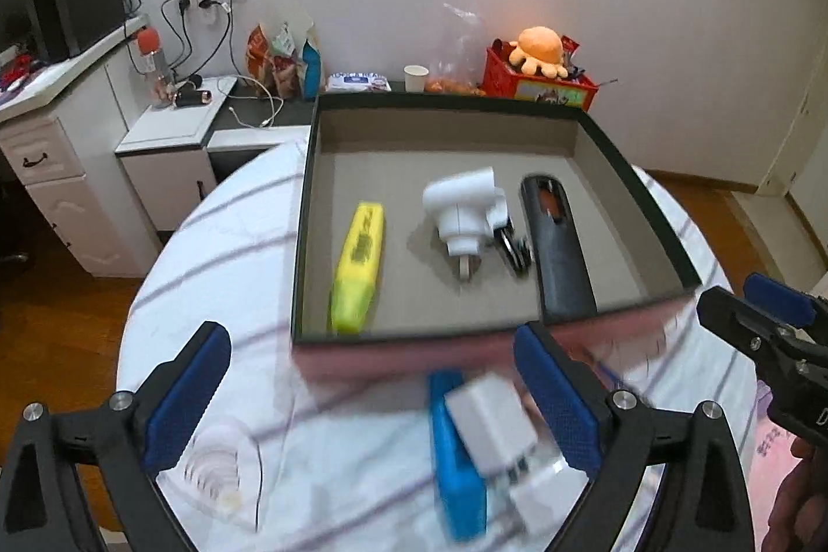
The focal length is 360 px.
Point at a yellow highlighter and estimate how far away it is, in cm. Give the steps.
Position in the image: (359, 268)
Endpoints: (337, 265), (380, 272)
Span in pixels = √((380 - 337)² + (272 - 265)²) = 44 px
Actual span ≈ 2.8 cm
Depth = focal length × actual span / span in pixels = 360 × 2.8 / 44 = 22.9 cm
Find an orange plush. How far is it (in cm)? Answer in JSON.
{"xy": [539, 46], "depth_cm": 86.4}
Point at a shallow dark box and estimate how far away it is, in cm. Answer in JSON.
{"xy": [416, 286], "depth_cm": 24.1}
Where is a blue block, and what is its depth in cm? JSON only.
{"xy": [456, 474], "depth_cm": 14.8}
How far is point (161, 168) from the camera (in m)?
0.890
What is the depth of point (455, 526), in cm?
13.0
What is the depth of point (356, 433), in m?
0.176
